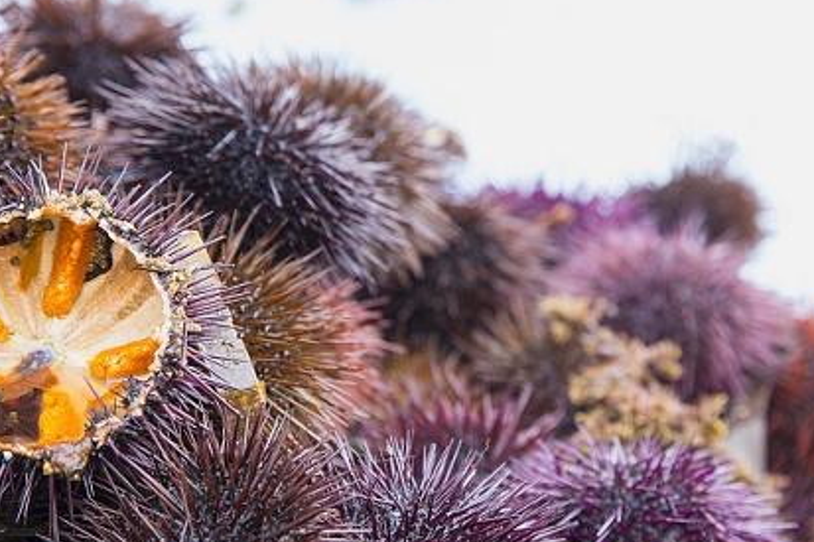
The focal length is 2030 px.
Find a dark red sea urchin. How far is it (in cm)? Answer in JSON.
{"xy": [267, 162], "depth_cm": 54.1}
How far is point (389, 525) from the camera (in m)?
0.483
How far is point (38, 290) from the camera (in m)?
0.479
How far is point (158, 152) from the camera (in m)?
0.543
